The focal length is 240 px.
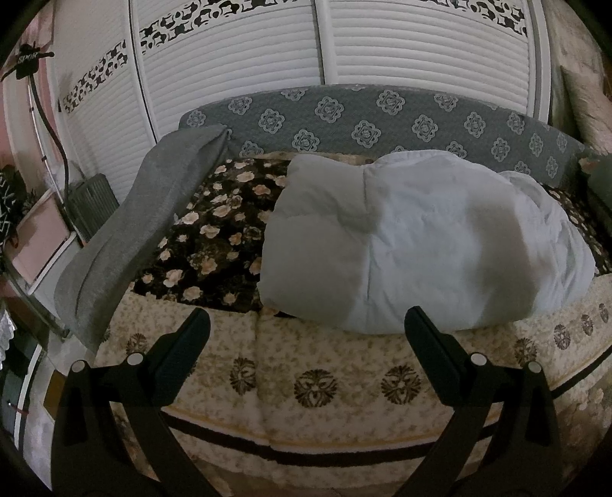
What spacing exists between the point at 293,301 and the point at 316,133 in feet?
1.936

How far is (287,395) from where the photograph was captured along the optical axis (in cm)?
21.7

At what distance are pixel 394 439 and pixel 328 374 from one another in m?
0.107

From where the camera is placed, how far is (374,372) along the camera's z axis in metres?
0.226

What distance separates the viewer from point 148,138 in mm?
1046

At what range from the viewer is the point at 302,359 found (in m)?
0.250

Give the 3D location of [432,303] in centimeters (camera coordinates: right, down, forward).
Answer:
(13.3, 5.9, 21.6)

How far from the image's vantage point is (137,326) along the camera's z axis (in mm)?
294

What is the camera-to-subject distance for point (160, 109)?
0.930m

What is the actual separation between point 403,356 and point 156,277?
0.406 meters

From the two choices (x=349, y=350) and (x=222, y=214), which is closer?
(x=349, y=350)

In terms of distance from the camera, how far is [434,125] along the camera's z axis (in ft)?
1.883

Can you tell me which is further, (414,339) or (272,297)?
(272,297)

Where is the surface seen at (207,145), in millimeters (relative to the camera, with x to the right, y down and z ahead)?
(-283, -294, 601)

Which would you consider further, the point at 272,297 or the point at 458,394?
the point at 272,297

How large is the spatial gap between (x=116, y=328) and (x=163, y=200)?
13.14 inches

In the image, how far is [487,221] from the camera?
7.71 inches
